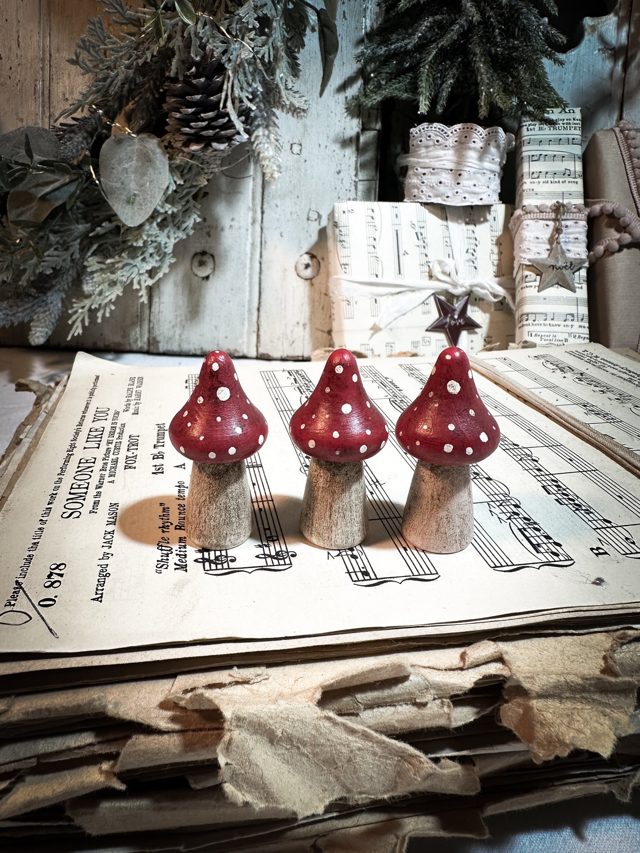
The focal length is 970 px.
Please tell me the depth of the wooden toadstool mushroom near x=445, y=454 as seen from the camera. Use cm. A rough figure will do. Format: JSON
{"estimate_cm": 42}
distance from camera to the gift wrapped in sheet music near x=416, y=271? Use cm. A rough figure will do. Format: JSON
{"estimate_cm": 67}
How far back from the lens is pixel x=454, y=266? Use cm. A rough figure will do. Format: JSON
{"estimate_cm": 67}
Camera-to-red mushroom cap near x=449, y=416 range? Use cm. A rough figure will do. Format: JSON
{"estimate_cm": 42}
How far is the red mushroom cap near x=449, y=416 to the gift wrapped in sheet music near x=416, y=271? Use cm. A rough figure will do. Format: JSON
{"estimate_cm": 27}
Let me know the depth of pixel x=486, y=309. Use cm. A rough figure will do. Format: JSON
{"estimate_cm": 69}
